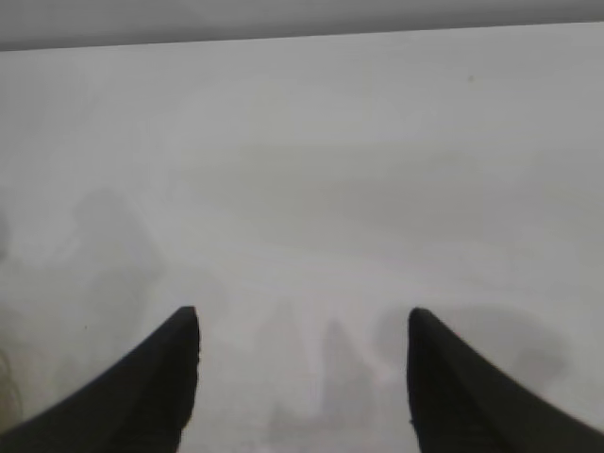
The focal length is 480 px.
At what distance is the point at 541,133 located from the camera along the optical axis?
0.293m

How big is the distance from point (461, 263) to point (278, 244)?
11.4 cm

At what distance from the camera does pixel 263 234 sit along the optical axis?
32.5 cm

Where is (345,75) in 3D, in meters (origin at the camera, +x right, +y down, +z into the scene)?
(0.031, -0.107, 0.365)

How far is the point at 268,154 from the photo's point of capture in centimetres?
35.3

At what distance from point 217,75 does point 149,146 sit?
82 mm

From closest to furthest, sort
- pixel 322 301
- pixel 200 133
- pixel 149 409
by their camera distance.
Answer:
pixel 149 409 → pixel 322 301 → pixel 200 133

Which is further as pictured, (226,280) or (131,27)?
(131,27)

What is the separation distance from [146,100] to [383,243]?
0.250 meters

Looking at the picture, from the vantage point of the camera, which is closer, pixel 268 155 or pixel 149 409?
pixel 149 409

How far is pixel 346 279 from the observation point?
0.293 meters

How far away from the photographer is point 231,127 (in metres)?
0.376

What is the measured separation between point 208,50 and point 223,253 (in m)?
0.201

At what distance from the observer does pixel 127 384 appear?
0.276 ft

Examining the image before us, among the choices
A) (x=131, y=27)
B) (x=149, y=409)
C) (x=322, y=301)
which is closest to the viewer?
(x=149, y=409)

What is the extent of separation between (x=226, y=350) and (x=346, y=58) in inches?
9.13

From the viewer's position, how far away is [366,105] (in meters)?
0.345

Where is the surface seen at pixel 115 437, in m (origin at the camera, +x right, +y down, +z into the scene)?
(-0.028, 0.032, 0.071)

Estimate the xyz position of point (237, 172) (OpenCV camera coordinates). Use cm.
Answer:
(-5.0, -3.2, 35.5)

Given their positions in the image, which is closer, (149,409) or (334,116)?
(149,409)

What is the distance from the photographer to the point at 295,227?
0.319m

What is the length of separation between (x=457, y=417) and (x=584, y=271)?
0.657ft

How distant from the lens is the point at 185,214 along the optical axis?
0.354m
